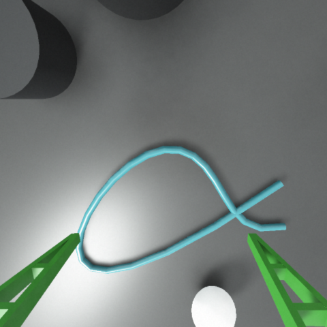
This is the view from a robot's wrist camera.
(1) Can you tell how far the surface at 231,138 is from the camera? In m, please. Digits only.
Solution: 0.167
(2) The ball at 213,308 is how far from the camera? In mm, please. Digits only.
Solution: 178
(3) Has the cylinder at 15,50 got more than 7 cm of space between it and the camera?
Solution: yes
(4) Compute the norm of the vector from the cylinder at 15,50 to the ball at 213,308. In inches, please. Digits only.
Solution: 8.8
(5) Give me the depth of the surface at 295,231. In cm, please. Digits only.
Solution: 18.8
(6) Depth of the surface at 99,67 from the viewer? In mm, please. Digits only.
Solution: 158
